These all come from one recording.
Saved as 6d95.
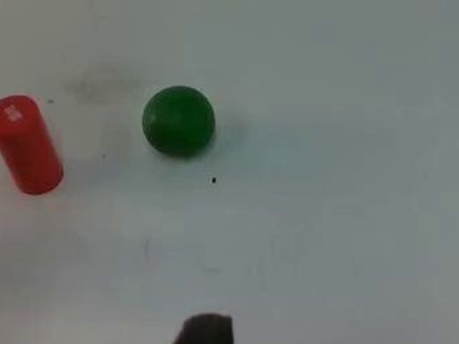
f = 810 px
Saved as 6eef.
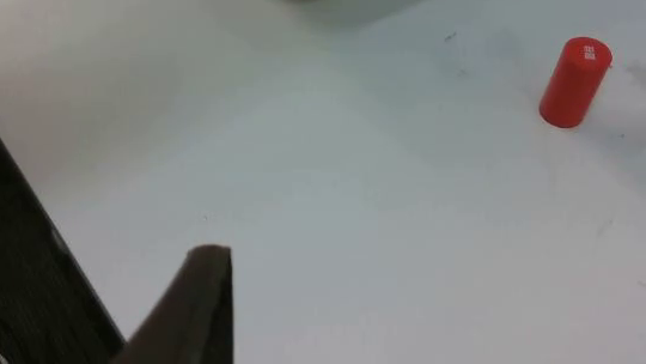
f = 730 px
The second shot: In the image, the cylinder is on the right.
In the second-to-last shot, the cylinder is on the left.
